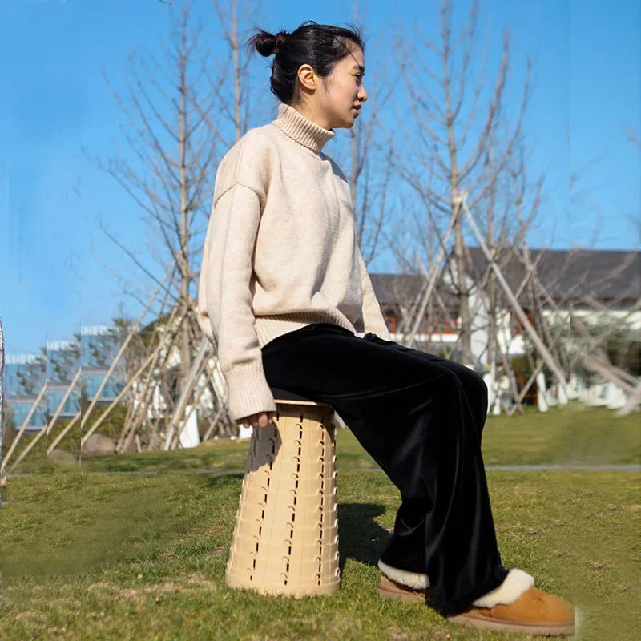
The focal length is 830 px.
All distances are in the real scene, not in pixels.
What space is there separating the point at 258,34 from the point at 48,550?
1.21 metres

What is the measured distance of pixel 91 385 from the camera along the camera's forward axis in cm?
472

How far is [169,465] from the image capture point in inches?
148

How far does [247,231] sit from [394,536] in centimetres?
67

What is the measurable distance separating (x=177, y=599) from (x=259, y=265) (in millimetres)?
667

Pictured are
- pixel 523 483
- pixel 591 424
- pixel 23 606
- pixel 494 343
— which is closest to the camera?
pixel 591 424

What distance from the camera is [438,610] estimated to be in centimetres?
151

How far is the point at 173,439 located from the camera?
604 centimetres

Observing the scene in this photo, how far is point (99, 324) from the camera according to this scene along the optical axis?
13.6 ft

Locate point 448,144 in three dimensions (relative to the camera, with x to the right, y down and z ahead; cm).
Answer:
(95, -130, 613)

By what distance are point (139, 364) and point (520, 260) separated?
3101 mm

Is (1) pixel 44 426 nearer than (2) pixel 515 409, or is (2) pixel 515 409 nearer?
(1) pixel 44 426

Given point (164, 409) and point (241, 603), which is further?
point (164, 409)

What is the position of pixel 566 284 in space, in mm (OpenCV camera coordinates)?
(467, -69, 1572)

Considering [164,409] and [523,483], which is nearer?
[523,483]

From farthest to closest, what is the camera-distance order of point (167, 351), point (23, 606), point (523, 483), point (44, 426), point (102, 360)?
point (167, 351), point (102, 360), point (523, 483), point (44, 426), point (23, 606)

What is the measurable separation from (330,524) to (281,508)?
0.41 ft

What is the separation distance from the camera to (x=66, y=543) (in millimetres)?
1816

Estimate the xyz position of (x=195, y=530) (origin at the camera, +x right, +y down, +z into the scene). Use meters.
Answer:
(-0.35, 0.58, 2.29)

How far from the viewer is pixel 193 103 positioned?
5105mm

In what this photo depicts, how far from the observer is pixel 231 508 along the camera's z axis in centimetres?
256

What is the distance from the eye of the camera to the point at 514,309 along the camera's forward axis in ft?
22.9

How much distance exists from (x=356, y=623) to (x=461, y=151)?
16.8ft
